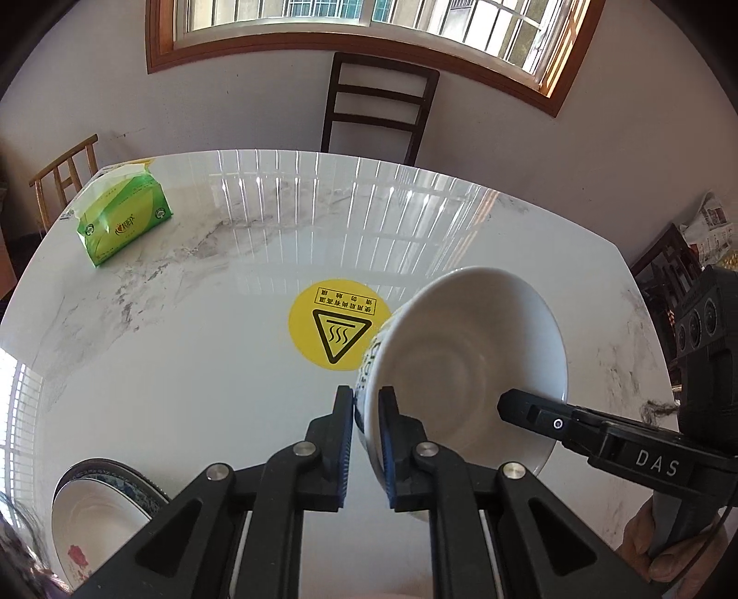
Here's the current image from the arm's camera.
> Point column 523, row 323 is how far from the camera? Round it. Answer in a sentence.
Relative to the camera, point column 523, row 323 sits at a depth of 14 cm.
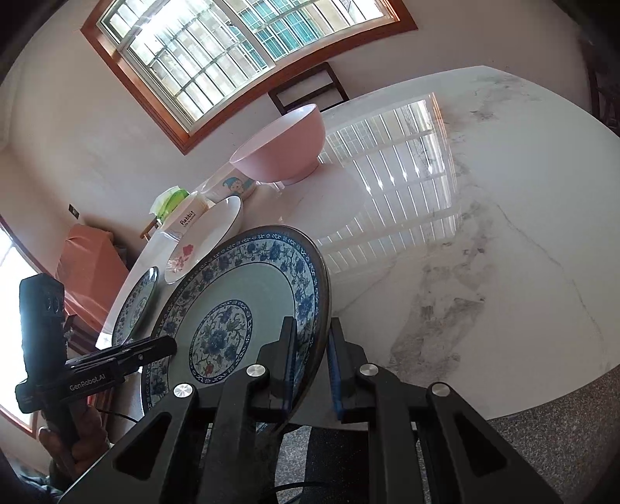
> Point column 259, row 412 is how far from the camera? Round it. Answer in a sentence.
Relative to the camera, point column 259, row 412 sits at a depth of 7 cm.
